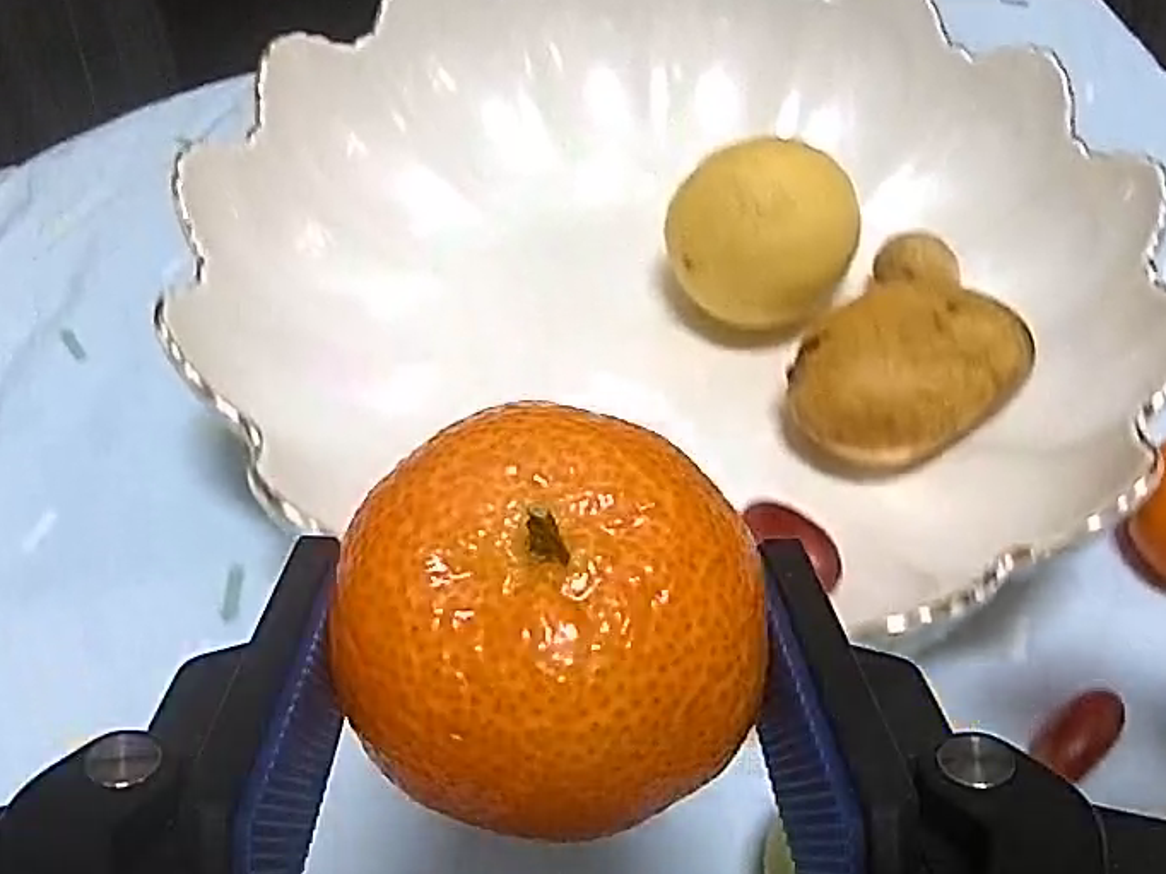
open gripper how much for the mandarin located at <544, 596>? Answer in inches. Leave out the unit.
1.7
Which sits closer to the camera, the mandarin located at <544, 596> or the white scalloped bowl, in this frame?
mandarin
